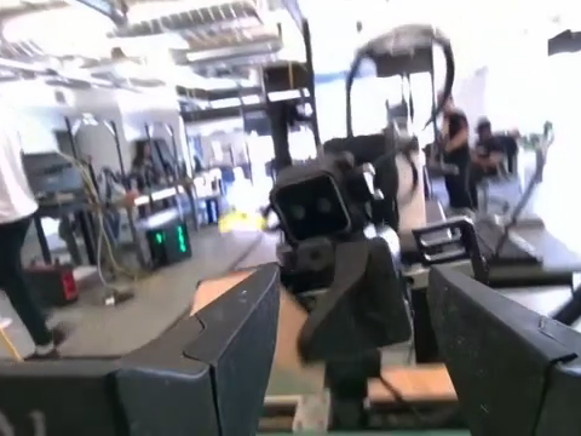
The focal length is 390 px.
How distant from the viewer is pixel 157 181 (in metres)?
4.721

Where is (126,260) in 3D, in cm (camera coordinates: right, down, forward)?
(-173.5, 45.8, 428.6)

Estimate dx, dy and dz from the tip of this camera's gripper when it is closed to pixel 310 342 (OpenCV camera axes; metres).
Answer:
(-0.009, 0.036, 0.068)

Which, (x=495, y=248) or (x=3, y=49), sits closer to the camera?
(x=495, y=248)

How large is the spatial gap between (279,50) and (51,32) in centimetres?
237.8

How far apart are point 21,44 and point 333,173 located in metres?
5.278

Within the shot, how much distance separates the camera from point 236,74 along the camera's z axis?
4.938 metres

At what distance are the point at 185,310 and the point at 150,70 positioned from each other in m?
3.099

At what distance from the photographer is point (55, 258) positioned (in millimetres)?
3881

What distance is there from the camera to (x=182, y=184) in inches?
191.93

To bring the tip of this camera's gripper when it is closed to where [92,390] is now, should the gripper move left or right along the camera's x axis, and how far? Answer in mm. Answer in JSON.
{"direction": "left", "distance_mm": 36}

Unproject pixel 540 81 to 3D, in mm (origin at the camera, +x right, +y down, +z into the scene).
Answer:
(2824, -1541, 4226)

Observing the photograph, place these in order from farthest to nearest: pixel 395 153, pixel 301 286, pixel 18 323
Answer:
pixel 18 323
pixel 395 153
pixel 301 286

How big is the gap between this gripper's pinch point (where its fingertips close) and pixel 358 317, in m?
0.107

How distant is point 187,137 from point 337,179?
4971 millimetres

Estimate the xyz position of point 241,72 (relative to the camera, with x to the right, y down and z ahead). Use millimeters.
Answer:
(-601, -1812, 4941)

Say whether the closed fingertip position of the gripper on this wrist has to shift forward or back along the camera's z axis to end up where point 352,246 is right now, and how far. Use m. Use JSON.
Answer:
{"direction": "forward", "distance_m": 0.112}

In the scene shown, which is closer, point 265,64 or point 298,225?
point 298,225

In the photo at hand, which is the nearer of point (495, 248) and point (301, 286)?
point (301, 286)

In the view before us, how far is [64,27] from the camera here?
4.193 m

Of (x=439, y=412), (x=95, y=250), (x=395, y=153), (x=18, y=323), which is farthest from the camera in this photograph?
(x=95, y=250)

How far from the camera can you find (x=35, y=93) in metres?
4.636

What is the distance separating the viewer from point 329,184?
0.243 metres

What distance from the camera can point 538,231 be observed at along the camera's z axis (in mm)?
1074

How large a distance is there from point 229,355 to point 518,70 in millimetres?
5120

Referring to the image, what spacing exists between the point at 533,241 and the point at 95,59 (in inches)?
200.20

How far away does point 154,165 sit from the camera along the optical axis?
472.0 centimetres
